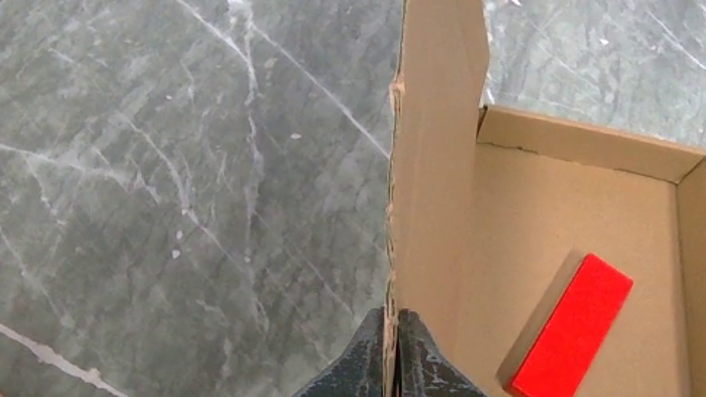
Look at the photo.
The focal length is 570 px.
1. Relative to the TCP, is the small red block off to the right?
yes
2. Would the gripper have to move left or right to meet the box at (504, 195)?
right
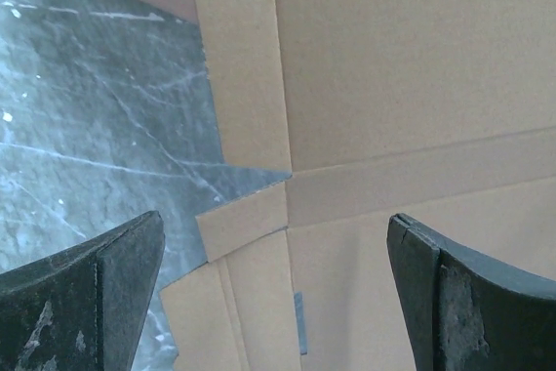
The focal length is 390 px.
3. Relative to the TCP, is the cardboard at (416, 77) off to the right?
yes
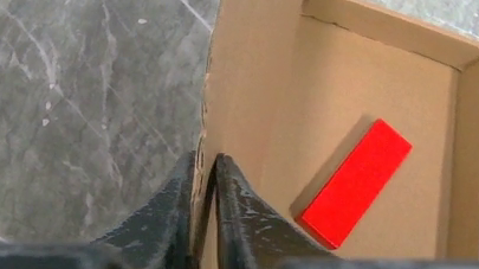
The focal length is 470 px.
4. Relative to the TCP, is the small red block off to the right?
yes
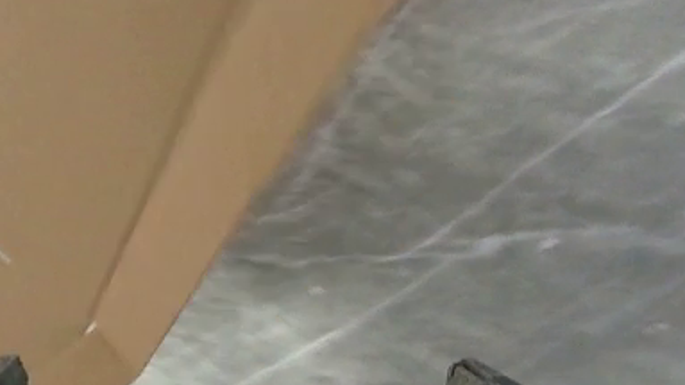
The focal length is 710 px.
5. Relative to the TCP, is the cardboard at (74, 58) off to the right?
no
